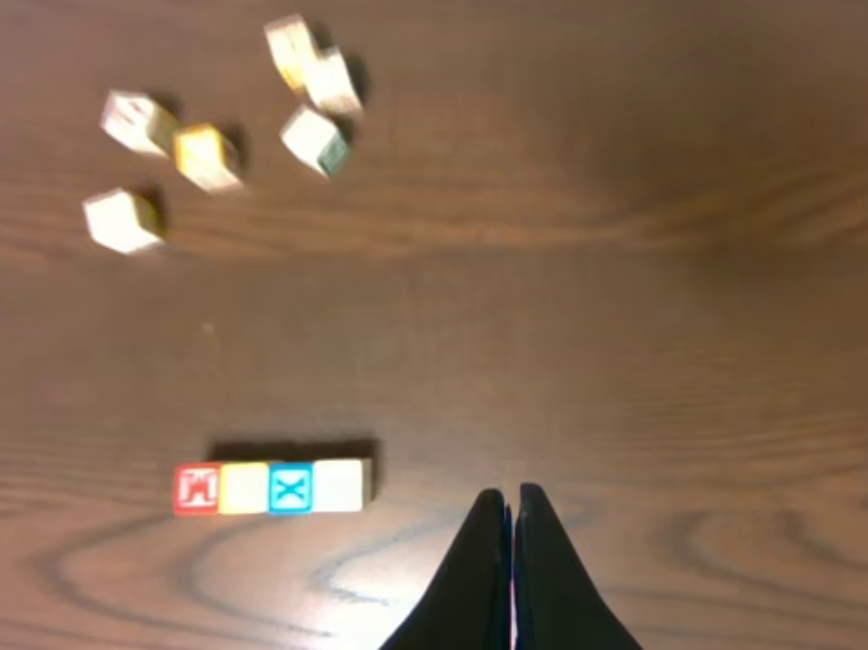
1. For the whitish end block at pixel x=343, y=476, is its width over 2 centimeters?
yes
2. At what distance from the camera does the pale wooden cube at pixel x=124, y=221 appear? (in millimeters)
The pale wooden cube at pixel x=124, y=221 sits about 410 millimeters away.
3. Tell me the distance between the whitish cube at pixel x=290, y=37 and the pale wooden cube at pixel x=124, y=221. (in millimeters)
Approximately 177 millimeters.
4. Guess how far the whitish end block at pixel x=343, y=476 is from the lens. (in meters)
I'd say 0.373 meters.
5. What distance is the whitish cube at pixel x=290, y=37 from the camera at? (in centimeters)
42.9 centimeters from the camera.
